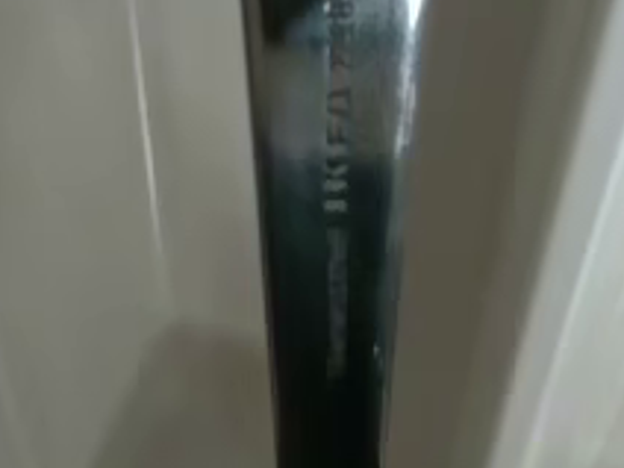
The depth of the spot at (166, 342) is 9.2 in.
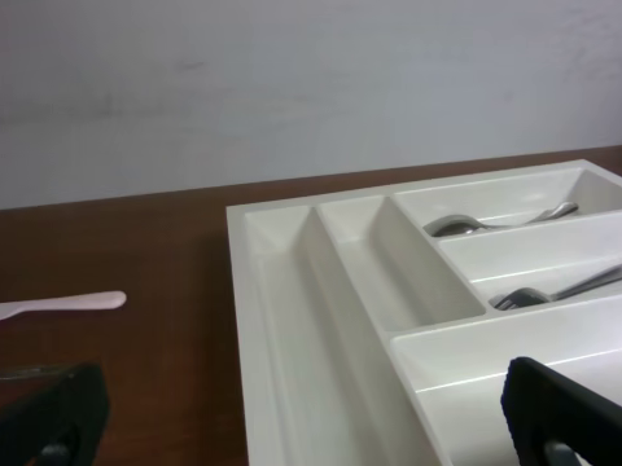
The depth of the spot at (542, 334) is 11.6 in.
